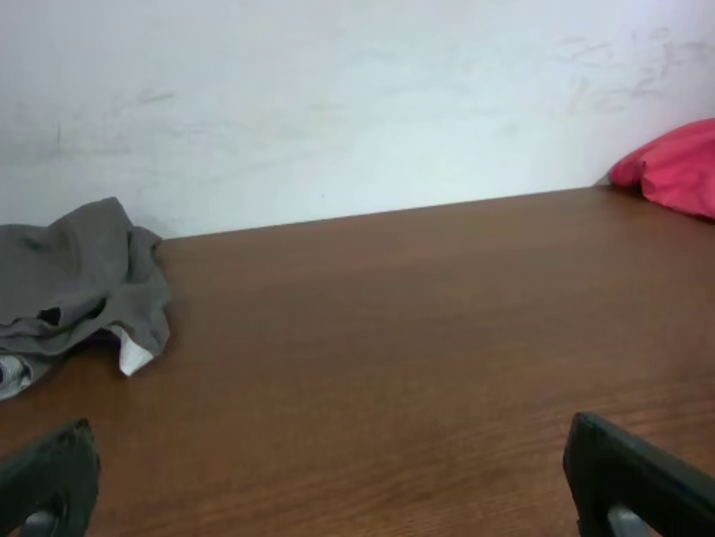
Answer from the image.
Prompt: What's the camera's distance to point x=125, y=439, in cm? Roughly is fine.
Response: 32 cm.

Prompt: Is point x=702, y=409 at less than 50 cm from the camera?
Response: Yes.

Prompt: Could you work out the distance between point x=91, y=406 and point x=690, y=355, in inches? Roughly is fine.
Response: 18 in.

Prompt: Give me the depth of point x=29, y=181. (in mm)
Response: 522 mm.

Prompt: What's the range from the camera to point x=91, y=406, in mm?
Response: 342 mm.

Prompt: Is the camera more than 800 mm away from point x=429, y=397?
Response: No.

